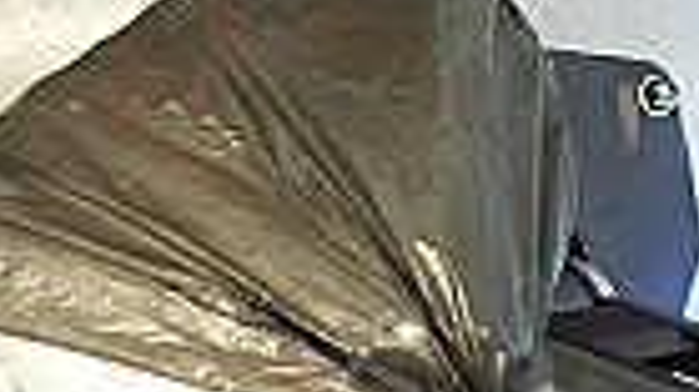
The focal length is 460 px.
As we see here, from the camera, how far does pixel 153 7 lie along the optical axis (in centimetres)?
20.8

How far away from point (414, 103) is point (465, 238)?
53 millimetres

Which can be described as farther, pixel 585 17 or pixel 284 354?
pixel 585 17

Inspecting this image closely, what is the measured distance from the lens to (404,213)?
13.4 centimetres

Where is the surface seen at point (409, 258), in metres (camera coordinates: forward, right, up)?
(0.129, 0.017, -0.018)

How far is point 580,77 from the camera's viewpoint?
53.4cm

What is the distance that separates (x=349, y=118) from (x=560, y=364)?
0.550 ft

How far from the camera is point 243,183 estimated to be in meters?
0.153

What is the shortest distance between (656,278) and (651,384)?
15.51 inches

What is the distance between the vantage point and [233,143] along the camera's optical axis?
0.530ft

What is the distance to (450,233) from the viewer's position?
131 mm

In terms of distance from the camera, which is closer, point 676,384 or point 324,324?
point 324,324

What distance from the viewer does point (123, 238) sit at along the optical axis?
0.152 meters

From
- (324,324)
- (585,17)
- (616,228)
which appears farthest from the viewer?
(585,17)

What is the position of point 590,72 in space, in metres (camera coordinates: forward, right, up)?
(0.541, 0.294, 0.151)

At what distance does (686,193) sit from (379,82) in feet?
1.891

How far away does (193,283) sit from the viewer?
0.471 feet

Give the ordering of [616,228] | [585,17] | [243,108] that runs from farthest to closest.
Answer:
[585,17]
[616,228]
[243,108]

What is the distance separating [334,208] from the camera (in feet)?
0.466

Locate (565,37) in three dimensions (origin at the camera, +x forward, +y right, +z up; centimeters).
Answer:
(93.0, 45.3, 33.2)

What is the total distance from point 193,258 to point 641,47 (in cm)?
115.5

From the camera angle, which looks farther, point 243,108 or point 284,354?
point 243,108

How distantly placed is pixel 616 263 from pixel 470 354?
456 mm
